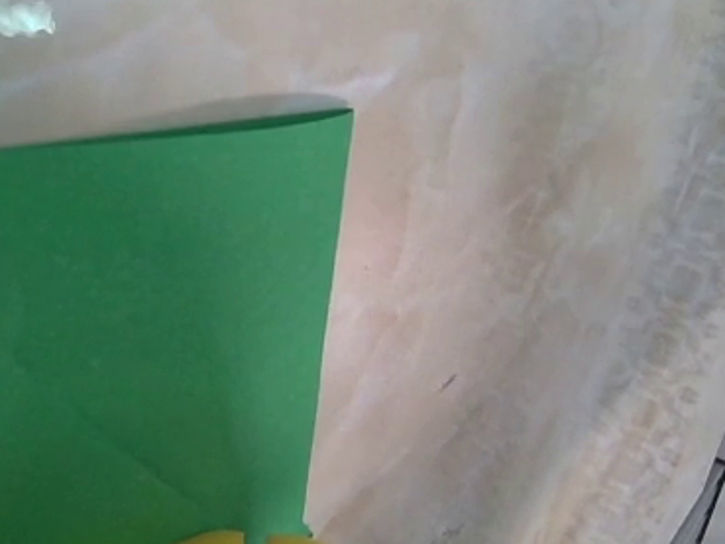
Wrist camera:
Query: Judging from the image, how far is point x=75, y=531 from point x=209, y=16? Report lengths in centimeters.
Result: Approximately 4.9 cm.
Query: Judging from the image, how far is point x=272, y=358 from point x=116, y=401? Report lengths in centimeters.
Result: Approximately 2.2 cm.
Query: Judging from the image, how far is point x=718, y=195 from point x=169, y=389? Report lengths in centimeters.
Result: Approximately 24.2 cm.
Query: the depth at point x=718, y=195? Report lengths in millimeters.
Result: Close to 272 mm.
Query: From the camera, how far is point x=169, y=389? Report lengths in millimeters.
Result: Roughly 75 mm.
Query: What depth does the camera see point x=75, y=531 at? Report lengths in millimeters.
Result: Its depth is about 70 mm.
